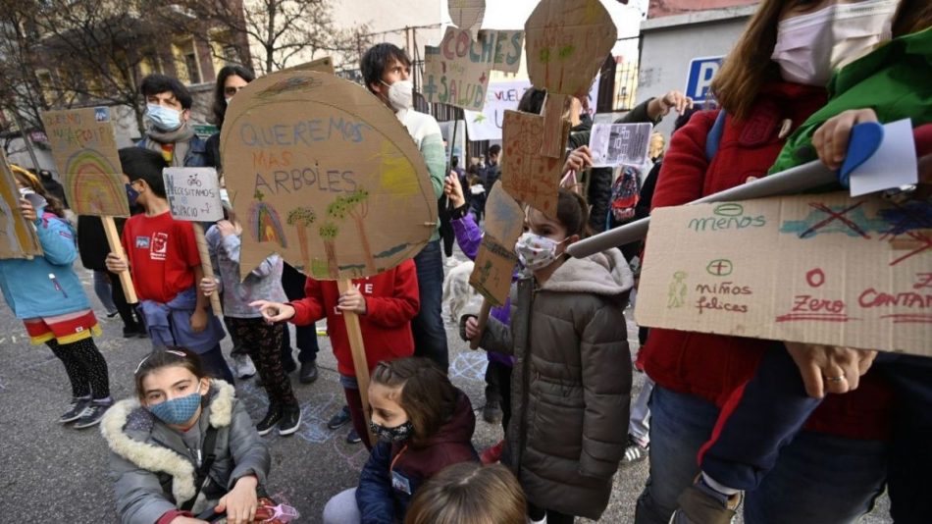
measured depth of the person holding sign at (431, 146):
1.73 meters.
front-most of the red puffed jacket at (741, 353), the cardboard protest sign at (325, 178):
The red puffed jacket.
the wooden sign handle at (358, 355)/the spot at pixel (813, 176) farther from lens:
The wooden sign handle at (358, 355).
the red puffed jacket at (741, 353) / the cardboard protest sign at (325, 178) distance:
0.99 meters.
Euclidean the wooden sign handle at (358, 355)–the child in red sweater at (376, 323):
0.35 meters.
the child in red sweater at (376, 323) vs the spot at pixel (923, 207) nearer:
The spot at pixel (923, 207).
